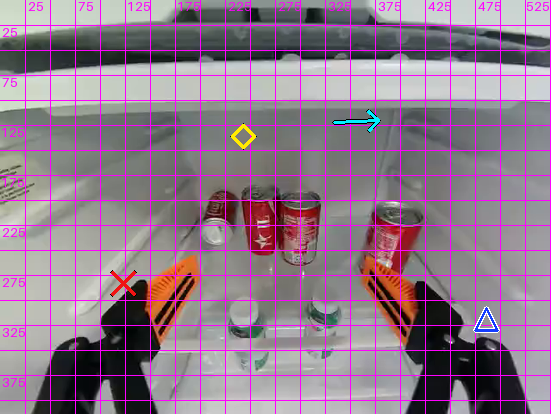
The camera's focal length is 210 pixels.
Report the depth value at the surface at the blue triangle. The scene depth at the surface at the blue triangle is 0.216 m.
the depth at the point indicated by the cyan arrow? The point indicated by the cyan arrow sits 0.374 m from the camera.
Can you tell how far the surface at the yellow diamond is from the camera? The surface at the yellow diamond lies at roughly 0.375 m from the camera.
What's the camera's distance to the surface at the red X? Along the camera's viewing axis, the surface at the red X is 0.220 m out.
